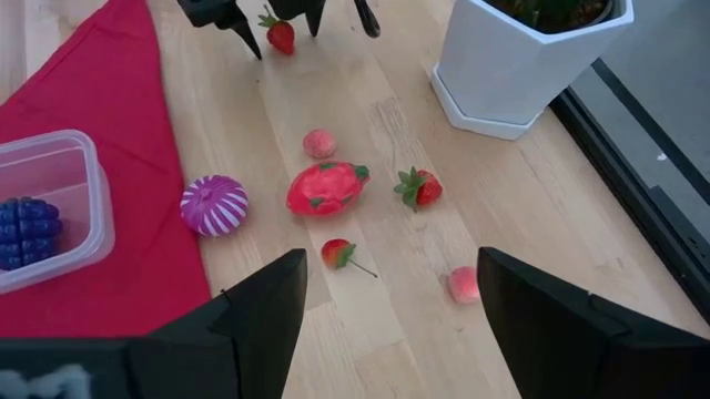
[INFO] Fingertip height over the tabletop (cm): 21.0
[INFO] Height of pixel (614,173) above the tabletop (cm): 1.6
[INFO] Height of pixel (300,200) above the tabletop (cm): 3.3
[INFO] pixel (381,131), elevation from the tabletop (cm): 0.0
